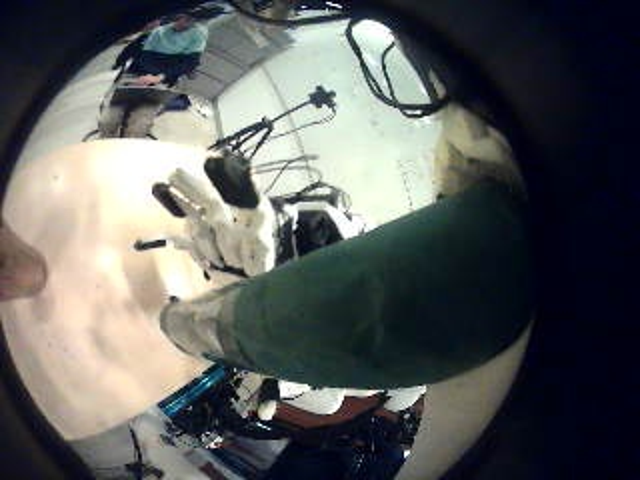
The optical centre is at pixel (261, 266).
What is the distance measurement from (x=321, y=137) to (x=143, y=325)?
1413 mm

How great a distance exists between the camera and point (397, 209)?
2.213 ft

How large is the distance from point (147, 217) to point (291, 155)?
1153mm

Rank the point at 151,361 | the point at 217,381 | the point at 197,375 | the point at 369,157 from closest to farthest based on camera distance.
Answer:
the point at 151,361, the point at 197,375, the point at 217,381, the point at 369,157

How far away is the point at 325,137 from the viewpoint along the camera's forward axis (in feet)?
2.67

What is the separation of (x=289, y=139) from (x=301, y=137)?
0.353 ft

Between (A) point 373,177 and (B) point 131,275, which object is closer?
(B) point 131,275

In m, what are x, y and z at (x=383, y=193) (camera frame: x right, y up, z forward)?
(0.730, 0.451, 0.705)

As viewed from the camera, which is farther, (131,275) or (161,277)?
(161,277)

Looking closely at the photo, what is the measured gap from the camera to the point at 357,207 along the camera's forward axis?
2.747 ft

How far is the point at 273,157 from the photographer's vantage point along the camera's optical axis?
3.636ft

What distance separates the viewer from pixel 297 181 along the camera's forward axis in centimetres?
105.5

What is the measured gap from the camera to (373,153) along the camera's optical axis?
65.9 cm

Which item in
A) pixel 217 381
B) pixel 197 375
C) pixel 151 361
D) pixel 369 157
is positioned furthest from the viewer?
pixel 369 157

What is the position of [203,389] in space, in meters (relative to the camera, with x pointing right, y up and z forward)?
(-0.221, -0.444, 0.418)

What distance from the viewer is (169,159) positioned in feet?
1.21

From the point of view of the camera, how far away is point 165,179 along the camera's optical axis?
0.36 meters

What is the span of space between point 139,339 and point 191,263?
25.7 centimetres

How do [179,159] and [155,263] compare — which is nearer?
[155,263]

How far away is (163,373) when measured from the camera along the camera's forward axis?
0.30 m

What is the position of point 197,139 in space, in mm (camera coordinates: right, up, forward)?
(-709, 1346, 1183)

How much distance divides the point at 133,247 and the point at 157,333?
0.751 ft

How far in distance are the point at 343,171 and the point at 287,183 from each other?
0.45m
